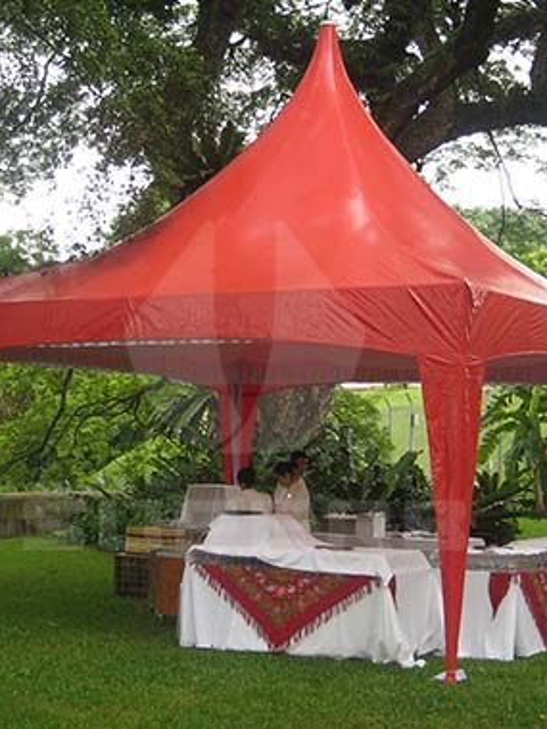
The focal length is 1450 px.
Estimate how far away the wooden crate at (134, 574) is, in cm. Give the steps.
Edge pixels: (132, 553), (132, 597)
True span ≈ 38.3 cm
Span in the image = 597 − 553 = 44 px
Depth = focal length × true span / span in the image = 1450 × 38.3 / 44 = 1262.2 cm
